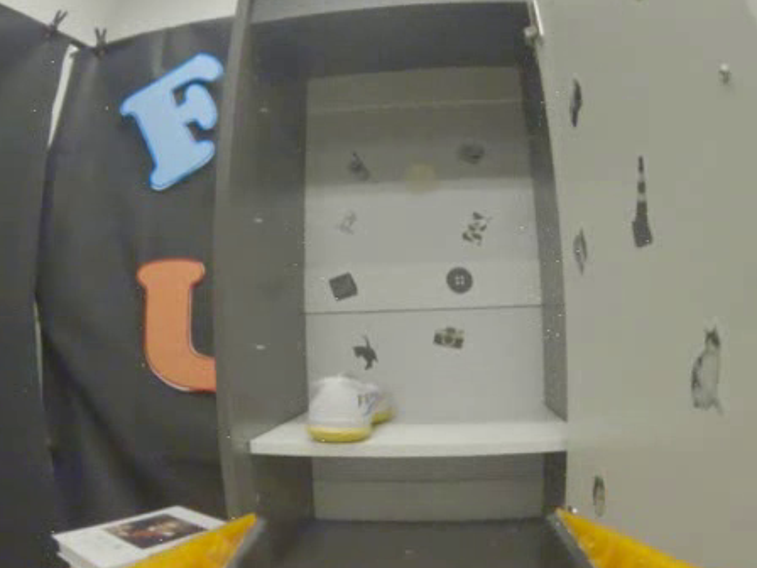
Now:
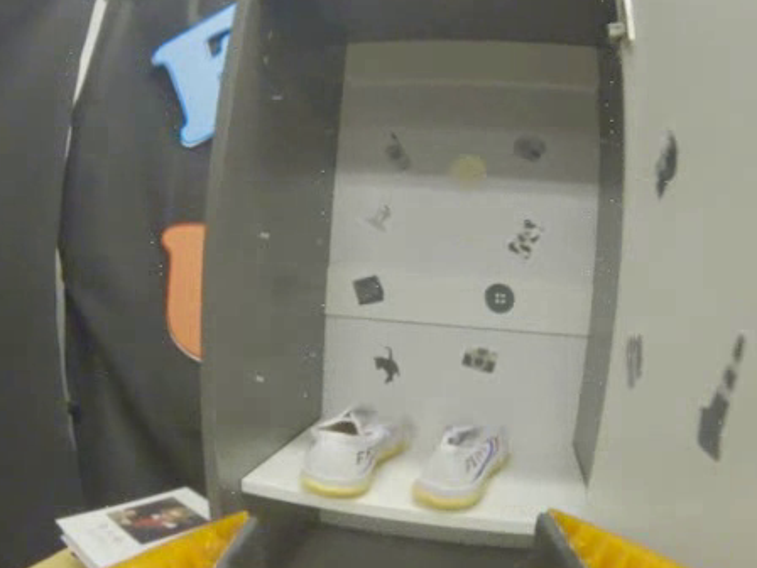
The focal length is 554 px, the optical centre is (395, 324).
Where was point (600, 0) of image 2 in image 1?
[518, 14]
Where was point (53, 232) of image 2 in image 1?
[30, 271]
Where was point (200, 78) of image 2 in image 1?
[166, 125]
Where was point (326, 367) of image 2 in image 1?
[310, 360]
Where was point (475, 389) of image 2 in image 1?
[448, 364]
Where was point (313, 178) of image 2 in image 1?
[289, 193]
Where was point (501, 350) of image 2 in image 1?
[466, 327]
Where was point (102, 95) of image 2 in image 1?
[73, 145]
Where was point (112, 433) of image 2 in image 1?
[94, 466]
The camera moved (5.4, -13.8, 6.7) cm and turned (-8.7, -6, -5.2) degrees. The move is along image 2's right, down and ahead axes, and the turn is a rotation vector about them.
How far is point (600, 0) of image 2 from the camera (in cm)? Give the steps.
In image 1: (518, 14)
Lens distortion: too large to triangulate
Depth by eye ≈ 43.4 cm
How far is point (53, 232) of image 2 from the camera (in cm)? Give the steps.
In image 1: (30, 271)
Lens distortion: too large to triangulate
Depth by eye ≈ 101.3 cm
